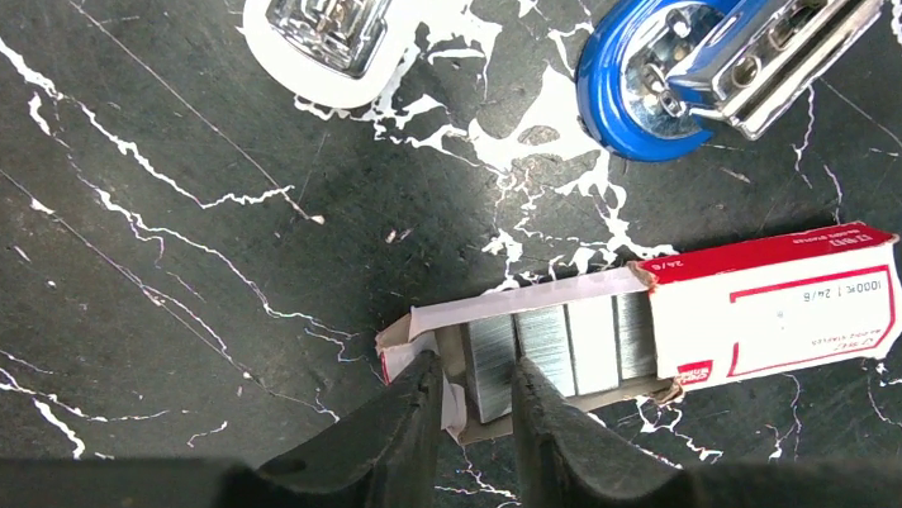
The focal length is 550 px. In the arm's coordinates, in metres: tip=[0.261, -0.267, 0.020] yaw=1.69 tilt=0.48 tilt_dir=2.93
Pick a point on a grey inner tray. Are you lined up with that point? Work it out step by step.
Grey inner tray: at (456, 371)
Going straight down, the gripper lands at: (474, 364)
Offset right in the image ≈ -0.006 m
Offset up in the image ≈ 0.004 m
Image right, in the arm's axes = (cos(yaw), sin(yaw)) = (cos(1.69), sin(1.69)) = (-0.119, 0.993)
Image up, in the arm's axes = (-sin(yaw), cos(yaw)) = (-0.993, -0.119)
Move = offset right × image right + offset up × image up = -0.006 × (-0.119, 0.993) + 0.004 × (-0.993, -0.119) = (-0.003, -0.006) m
Target = tip + move = (0.261, -0.267) + (-0.003, -0.006) = (0.258, -0.273) m
Length of the move = √((-0.003)² + (-0.006)²) = 0.007 m
Lined up (within 0.02 m)? 0.007 < 0.02, so yes
